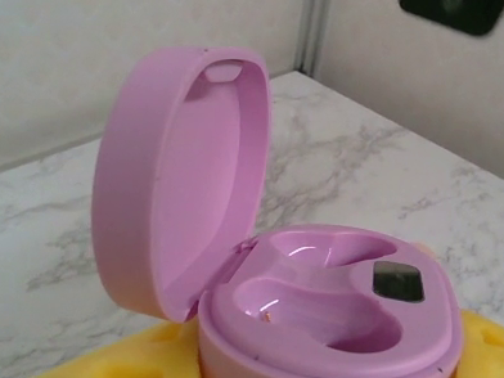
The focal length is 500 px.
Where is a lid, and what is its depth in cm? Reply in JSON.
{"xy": [183, 148], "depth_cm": 8.6}
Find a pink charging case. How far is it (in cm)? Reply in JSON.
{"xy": [332, 325], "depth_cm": 7.6}
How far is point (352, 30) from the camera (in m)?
0.864
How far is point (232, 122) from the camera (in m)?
0.103
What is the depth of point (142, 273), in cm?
6.2
